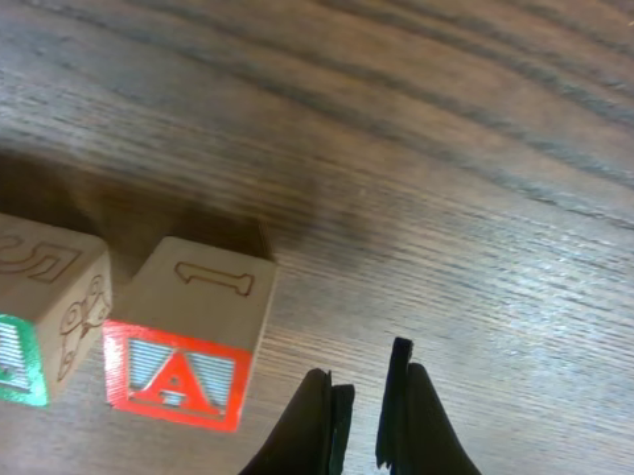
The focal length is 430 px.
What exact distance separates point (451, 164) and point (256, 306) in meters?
0.05

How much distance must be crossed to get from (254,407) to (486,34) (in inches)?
5.03

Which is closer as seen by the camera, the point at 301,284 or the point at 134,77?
the point at 134,77

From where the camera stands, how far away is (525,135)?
0.09m

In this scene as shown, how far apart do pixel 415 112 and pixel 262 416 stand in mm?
113

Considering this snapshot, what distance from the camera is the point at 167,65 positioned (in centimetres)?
8.6

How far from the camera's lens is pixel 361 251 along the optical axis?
106 millimetres

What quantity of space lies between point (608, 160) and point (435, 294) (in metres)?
0.05

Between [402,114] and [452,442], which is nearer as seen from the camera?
[452,442]

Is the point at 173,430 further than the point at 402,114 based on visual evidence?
Yes

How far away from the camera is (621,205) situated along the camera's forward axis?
9.3 centimetres

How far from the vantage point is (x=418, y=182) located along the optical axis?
0.310 ft

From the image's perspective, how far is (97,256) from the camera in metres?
0.11

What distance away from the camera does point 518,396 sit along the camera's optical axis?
130 millimetres

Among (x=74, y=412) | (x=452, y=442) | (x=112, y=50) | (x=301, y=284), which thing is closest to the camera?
(x=452, y=442)

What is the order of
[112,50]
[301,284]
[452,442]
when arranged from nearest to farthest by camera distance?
[452,442], [112,50], [301,284]

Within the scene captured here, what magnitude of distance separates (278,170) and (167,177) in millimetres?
26

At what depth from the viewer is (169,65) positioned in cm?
8.6

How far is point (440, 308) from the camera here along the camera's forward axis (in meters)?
0.11

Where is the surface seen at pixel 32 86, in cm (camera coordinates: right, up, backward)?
(-5.9, 3.2, -9.2)

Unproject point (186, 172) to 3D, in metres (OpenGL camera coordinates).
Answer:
(-0.029, 0.015, -0.099)

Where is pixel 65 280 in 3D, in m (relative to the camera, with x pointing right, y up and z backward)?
(-0.056, -0.010, -0.098)

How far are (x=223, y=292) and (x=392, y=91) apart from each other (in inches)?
2.22
